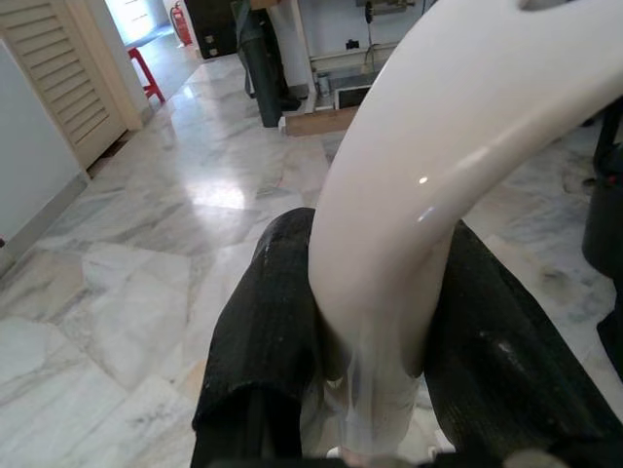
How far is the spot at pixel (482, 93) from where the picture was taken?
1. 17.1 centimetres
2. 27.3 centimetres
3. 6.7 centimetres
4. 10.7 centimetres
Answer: 3
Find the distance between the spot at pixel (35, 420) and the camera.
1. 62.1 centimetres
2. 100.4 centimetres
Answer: 2
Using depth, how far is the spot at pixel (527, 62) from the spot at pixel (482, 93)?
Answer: 0.8 centimetres.
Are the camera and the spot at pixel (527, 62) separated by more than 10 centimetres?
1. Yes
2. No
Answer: 2
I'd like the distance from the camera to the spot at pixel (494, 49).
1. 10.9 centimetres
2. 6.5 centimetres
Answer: 2
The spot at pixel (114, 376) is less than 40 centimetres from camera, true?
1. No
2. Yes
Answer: 1
